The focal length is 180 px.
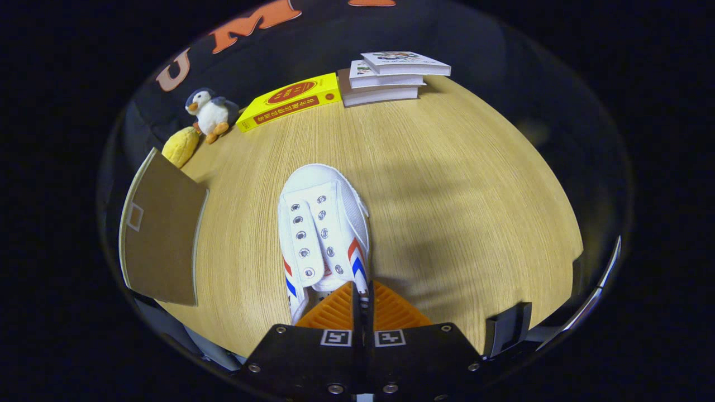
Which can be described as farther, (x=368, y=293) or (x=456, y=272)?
(x=456, y=272)

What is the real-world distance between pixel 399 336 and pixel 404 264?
0.392 ft

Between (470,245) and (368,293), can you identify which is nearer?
(368,293)

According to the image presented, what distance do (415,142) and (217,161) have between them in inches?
17.22

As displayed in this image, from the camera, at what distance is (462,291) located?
0.156 metres

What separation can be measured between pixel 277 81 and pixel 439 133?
0.642 meters

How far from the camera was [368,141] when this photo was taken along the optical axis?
26.8cm

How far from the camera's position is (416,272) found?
0.175 meters

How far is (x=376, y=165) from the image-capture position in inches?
9.61

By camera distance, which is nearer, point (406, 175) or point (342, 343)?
point (342, 343)

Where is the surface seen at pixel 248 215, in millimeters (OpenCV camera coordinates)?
(-173, 13, 238)

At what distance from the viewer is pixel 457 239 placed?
0.604 feet

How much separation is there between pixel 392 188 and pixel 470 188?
0.104 meters

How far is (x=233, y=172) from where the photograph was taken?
0.290 m

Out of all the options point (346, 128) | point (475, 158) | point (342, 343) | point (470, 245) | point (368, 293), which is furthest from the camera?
point (346, 128)

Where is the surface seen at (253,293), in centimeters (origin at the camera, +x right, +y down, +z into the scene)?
(-14.4, 12.8, 18.5)

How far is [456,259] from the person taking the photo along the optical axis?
0.572ft

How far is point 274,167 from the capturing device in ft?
0.897

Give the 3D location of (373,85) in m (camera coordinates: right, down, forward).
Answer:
(0.021, -0.286, 0.293)

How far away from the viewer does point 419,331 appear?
0.066 meters

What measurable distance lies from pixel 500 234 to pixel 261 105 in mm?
570

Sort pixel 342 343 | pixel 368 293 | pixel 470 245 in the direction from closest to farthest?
pixel 342 343, pixel 368 293, pixel 470 245

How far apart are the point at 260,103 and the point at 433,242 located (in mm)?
536
